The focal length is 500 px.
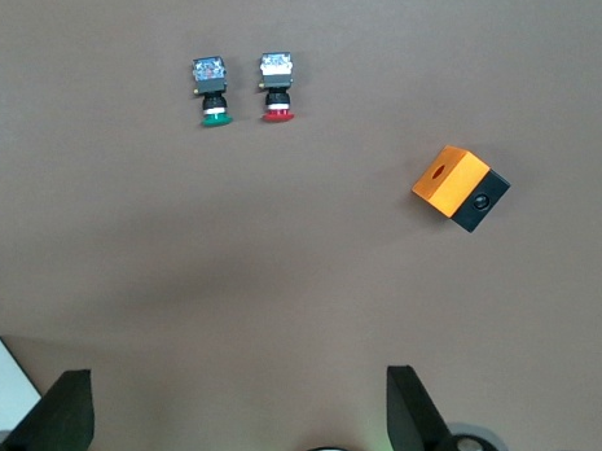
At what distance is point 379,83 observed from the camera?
1.998ft

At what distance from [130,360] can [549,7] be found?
2.297ft

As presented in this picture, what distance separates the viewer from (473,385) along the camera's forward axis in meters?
0.719

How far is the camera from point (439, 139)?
0.629 m

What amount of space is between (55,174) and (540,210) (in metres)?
0.624

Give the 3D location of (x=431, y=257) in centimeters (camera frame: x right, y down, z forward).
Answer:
(17.0, 4.1, 66.9)

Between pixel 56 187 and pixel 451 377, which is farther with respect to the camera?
pixel 451 377

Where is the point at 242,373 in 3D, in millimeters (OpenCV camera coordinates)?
(-81, 203, 700)

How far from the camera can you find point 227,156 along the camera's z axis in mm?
624

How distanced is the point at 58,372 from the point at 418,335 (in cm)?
49.7

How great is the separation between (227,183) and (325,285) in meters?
0.187

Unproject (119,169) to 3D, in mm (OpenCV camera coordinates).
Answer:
(-231, -72, 622)

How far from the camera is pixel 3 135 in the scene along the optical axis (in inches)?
23.81

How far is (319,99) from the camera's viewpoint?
0.611 m

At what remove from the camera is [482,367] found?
2.336 ft

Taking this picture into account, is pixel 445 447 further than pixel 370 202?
No

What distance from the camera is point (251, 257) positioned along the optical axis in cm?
65.8

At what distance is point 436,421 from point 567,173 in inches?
24.28

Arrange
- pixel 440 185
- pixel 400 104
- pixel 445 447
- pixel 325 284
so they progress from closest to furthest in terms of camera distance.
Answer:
pixel 445 447
pixel 440 185
pixel 400 104
pixel 325 284

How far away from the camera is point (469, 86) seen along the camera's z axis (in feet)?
2.015

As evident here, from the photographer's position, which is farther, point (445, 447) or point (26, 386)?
point (26, 386)

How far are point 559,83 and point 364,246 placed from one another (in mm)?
312

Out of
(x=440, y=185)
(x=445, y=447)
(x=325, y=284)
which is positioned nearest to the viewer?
(x=445, y=447)
